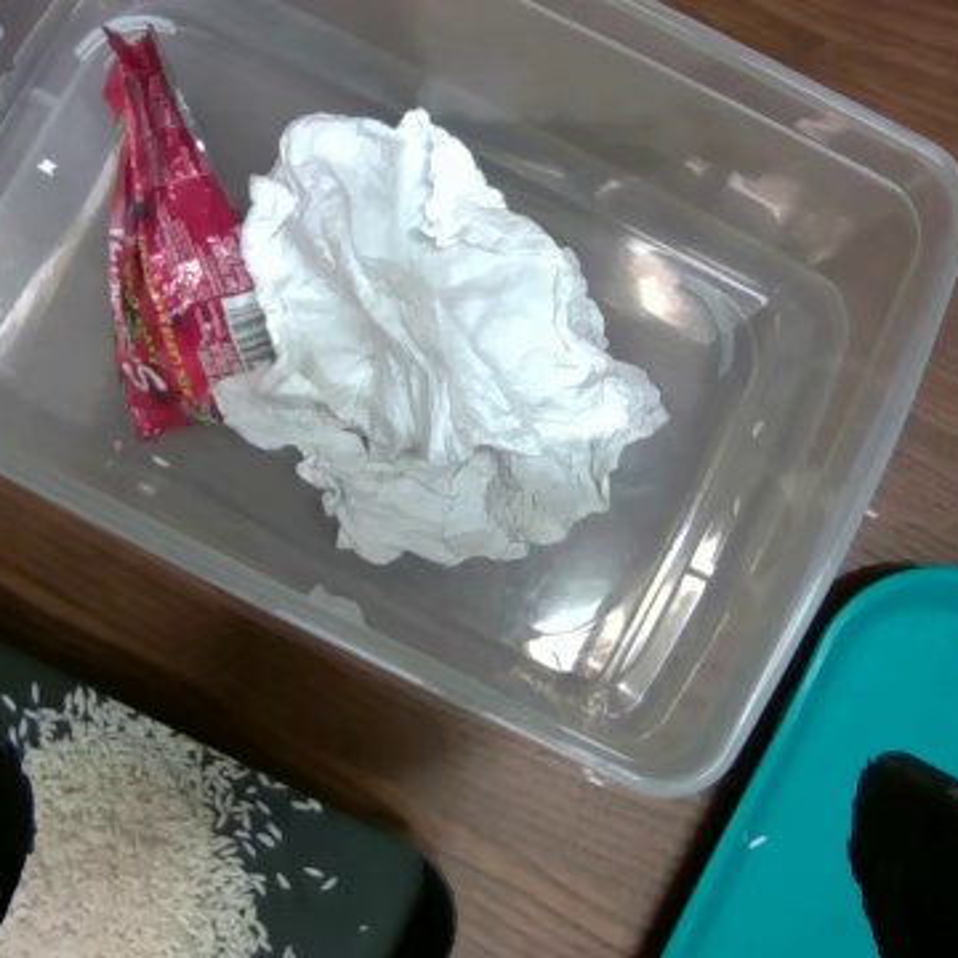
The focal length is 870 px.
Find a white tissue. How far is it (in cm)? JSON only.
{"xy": [445, 389], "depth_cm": 28.8}
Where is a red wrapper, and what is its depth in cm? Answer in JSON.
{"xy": [184, 304], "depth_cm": 29.7}
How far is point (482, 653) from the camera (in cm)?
31.2
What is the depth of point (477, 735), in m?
0.313
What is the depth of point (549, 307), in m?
0.301
